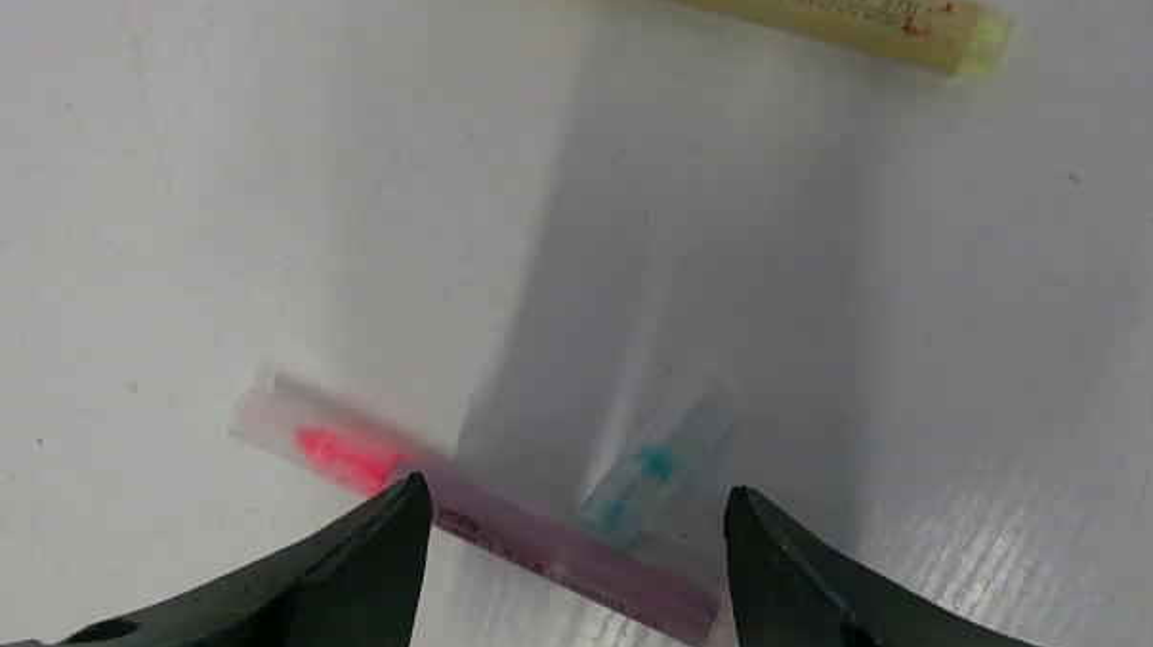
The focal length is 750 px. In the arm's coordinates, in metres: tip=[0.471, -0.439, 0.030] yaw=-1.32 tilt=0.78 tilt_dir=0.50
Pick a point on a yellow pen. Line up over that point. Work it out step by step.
Yellow pen: pixel (943, 35)
Where the gripper would land: (590, 492)
Error right in the picture: about 0.064 m
Error up in the picture: about 0.086 m
Picture right, in the arm's axes = (cos(yaw), sin(yaw)) = (cos(-1.32), sin(-1.32)) = (0.248, -0.969)
Picture up, in the arm's axes = (-sin(yaw), cos(yaw)) = (0.969, 0.248)
Move = error right * picture right + error up * picture up = 0.064 * (0.248, -0.969) + 0.086 * (0.969, 0.248) = (0.099, -0.041) m
New position = tip + move = (0.471, -0.439) + (0.099, -0.041) = (0.570, -0.480) m
Length of the move = sqrt(0.099^2 + (-0.041)^2) = 0.107 m
Lined up to begin with (within 0.02 m)? 0.107 >= 0.02, so no
